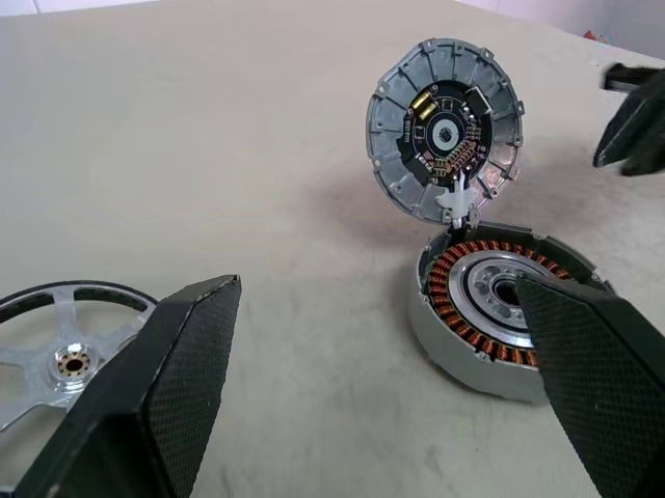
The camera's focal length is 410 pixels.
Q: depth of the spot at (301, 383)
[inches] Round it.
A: 7 in
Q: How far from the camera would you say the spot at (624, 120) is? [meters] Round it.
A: 0.17 m
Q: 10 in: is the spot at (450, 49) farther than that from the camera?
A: no
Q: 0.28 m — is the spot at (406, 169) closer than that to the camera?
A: yes
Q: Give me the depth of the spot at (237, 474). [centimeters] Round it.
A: 14 cm
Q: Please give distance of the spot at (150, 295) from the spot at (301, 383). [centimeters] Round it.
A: 8 cm
